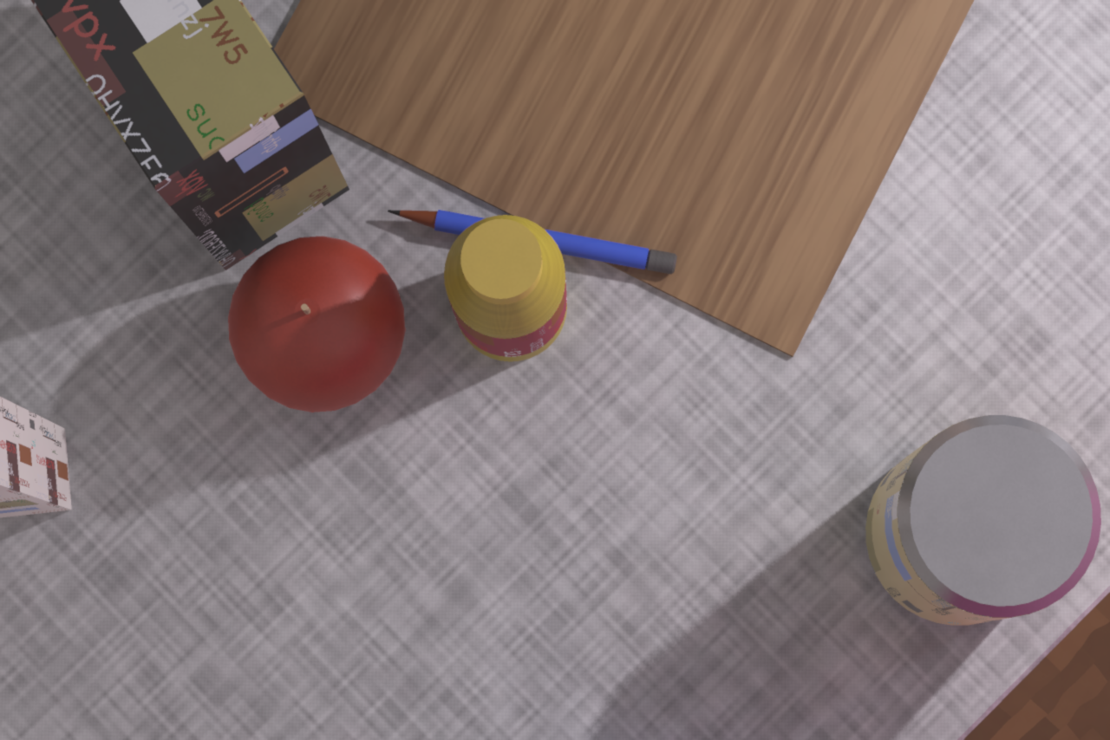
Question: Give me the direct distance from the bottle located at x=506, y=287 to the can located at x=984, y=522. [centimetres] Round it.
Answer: 19cm

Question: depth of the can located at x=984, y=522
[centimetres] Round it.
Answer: 86cm

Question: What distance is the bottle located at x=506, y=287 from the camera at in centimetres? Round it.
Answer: 87cm

